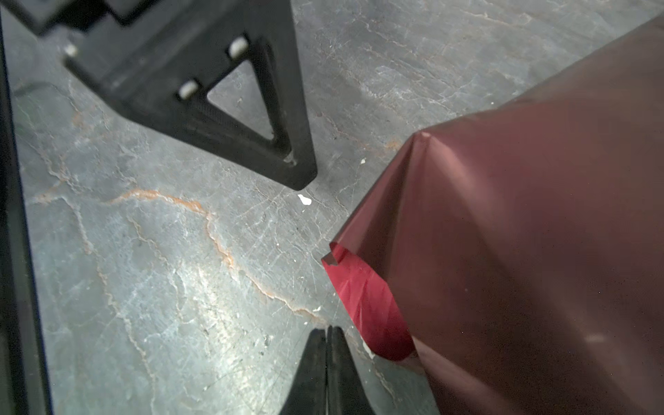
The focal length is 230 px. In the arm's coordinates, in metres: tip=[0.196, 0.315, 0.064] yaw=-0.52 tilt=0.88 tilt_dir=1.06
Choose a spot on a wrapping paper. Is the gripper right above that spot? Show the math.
Wrapping paper: pixel (503, 232)
Going straight down, the gripper lands at: (326, 338)
Gap right in the image ≈ 0.064 m
Gap up in the image ≈ 0.035 m
Image right, in the arm's axes = (cos(yaw), sin(yaw)) = (cos(-0.52), sin(-0.52)) = (0.868, -0.497)
Image up, in the arm's axes = (-sin(yaw), cos(yaw)) = (0.497, 0.868)
Move = gap right × image right + gap up × image up = 0.064 × (0.868, -0.497) + 0.035 × (0.497, 0.868) = (0.073, -0.001) m
New position = tip + move = (0.196, 0.315) + (0.073, -0.001) = (0.269, 0.314) m
Distance to move = √(0.073² + (-0.001)²) = 0.073 m
Lined up (within 0.02 m)? 0.073 ≥ 0.02, so no
